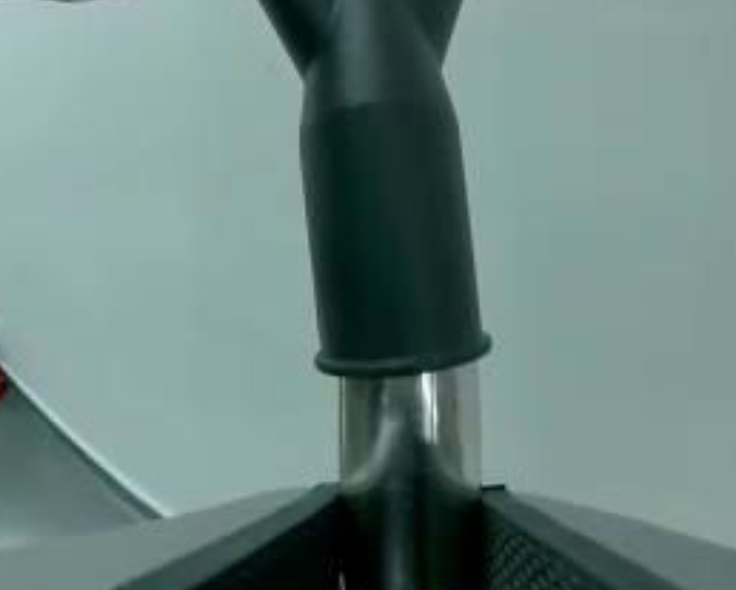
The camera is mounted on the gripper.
Query: What's the depth of the point at 380,215 in this frame?
Result: 9.2 centimetres
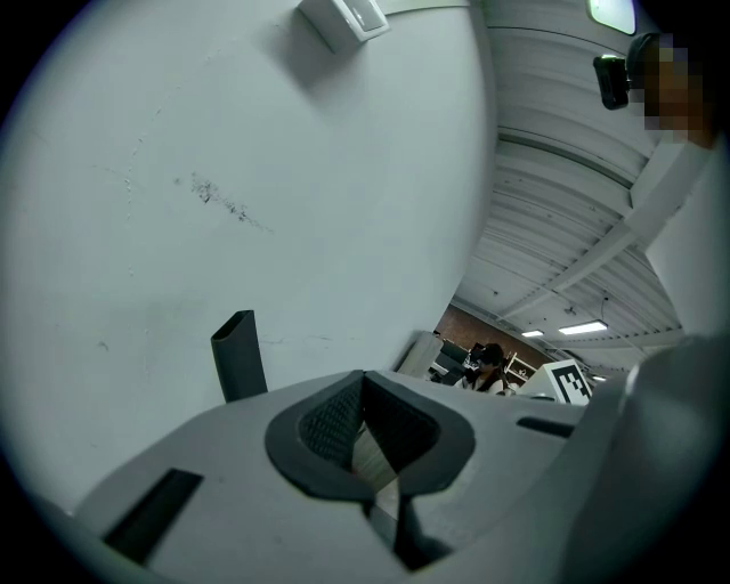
Query: What's the depth of the point at 504,270 in this frame?
Result: 271.2 centimetres
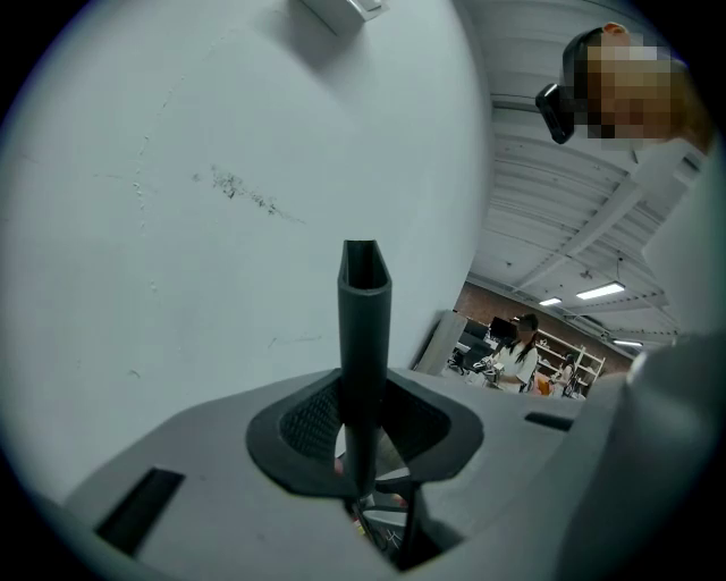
Query: What's the depth of the point at 499,157 in this frame?
Result: 122.6 centimetres
